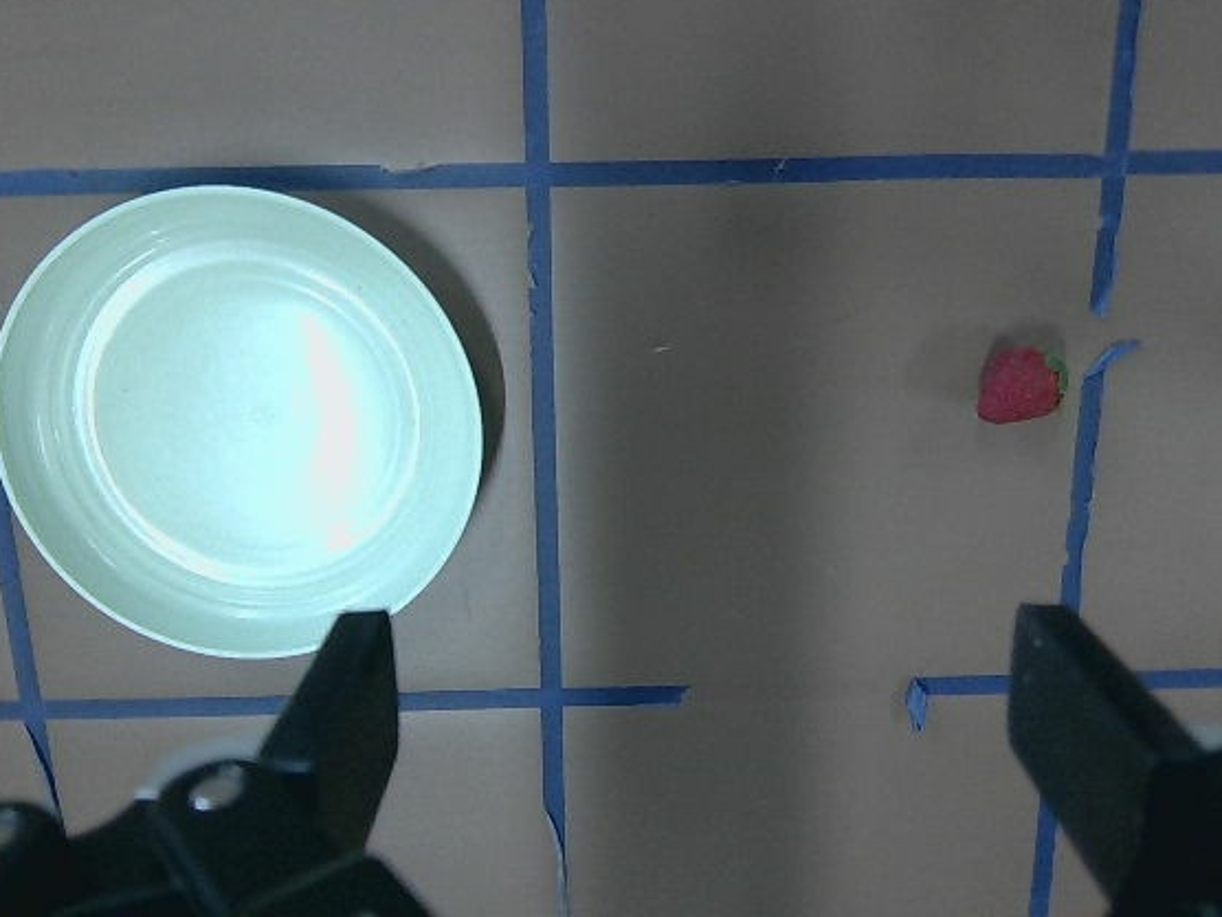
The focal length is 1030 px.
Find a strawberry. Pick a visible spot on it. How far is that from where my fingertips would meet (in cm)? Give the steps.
Where the fingertips would meet: at (701, 634), depth ≈ 15.9 cm
Strawberry: at (1027, 379), depth ≈ 42.1 cm
Ahead = object depth - fingertip depth = 42.1 - 15.9 = 26.2 cm
Right of the fingertips ≈ 15.3 cm
Down from the fingertips ≈ -4.1 cm
Distance = √(ahead² + right² + down²) = √(26.2² + 15.3² + (-4.1)²) = 30.6 cm
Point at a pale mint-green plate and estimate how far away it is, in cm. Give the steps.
Position in the image: (236, 416)
Opposite edges: (18, 518), (447, 320)
Size in pixels = √((447 - 18)² + (518 - 320)²) = 472 px
True size ≈ 19.8 cm
Depth = focal length × true size / size in pixels = 1030 × 19.8 / 472 = 43.2 cm
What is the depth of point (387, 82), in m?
0.414
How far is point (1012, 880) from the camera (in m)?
0.507
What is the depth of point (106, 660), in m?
0.469
